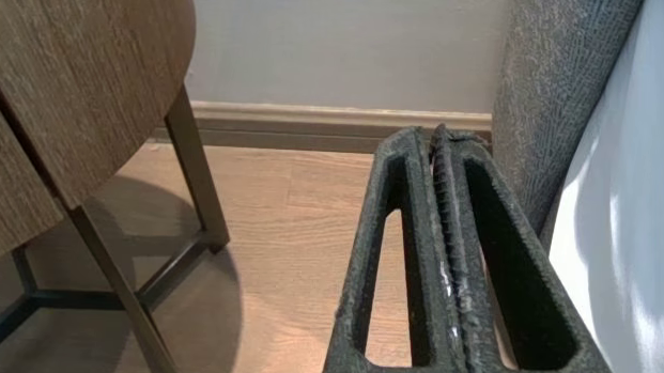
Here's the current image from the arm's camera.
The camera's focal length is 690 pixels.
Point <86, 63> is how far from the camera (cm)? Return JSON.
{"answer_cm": 34.6}

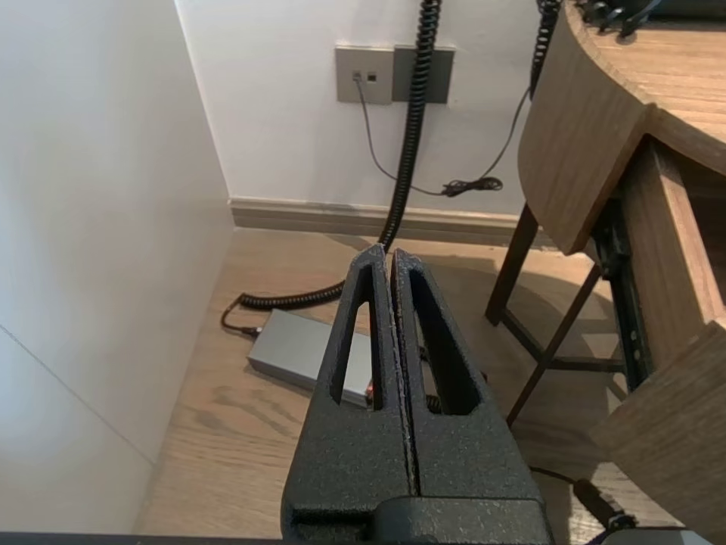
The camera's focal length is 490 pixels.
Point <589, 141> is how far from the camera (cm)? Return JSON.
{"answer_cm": 37.2}

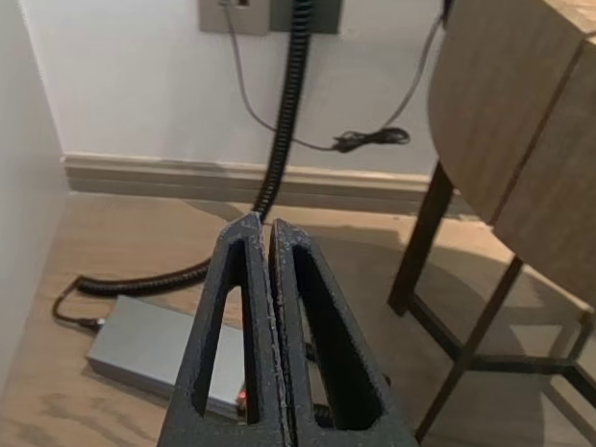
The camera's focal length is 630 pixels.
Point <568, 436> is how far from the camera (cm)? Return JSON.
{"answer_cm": 80.8}

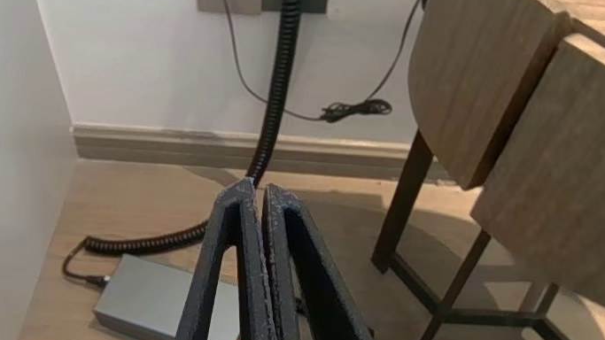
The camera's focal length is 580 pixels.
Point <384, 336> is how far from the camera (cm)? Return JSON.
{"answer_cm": 83.6}

